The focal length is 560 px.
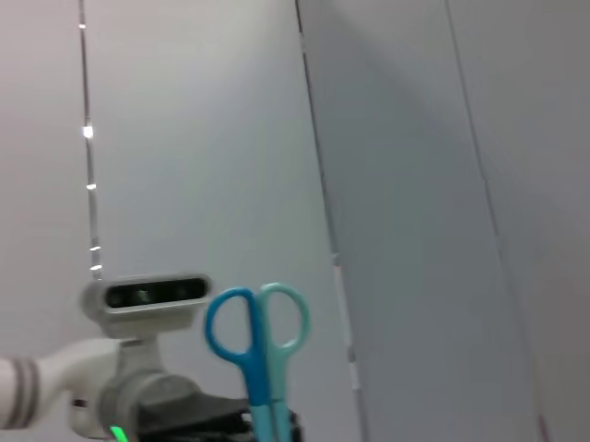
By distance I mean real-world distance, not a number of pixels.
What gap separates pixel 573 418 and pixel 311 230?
545mm

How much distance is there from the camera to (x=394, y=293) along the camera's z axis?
830 millimetres

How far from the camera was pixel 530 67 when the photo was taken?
0.59m

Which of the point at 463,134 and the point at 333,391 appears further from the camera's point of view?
the point at 333,391

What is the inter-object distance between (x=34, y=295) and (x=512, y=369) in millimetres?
641

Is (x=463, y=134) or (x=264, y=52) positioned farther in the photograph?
(x=264, y=52)

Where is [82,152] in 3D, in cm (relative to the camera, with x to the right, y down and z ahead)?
(-34.6, -11.1, 88.9)

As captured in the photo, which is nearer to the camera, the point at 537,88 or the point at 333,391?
the point at 537,88

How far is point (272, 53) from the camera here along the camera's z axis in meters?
1.08

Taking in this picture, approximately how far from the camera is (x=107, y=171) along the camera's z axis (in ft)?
2.94

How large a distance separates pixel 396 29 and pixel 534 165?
0.33m

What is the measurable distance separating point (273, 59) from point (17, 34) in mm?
438

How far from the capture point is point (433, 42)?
739 millimetres

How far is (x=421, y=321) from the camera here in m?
0.77

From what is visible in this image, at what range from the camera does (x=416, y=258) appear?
780mm

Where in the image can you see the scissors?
(259, 345)

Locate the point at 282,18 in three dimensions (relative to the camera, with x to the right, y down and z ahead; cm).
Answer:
(-3.7, -40.4, 111.1)

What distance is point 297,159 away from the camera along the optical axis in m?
1.03
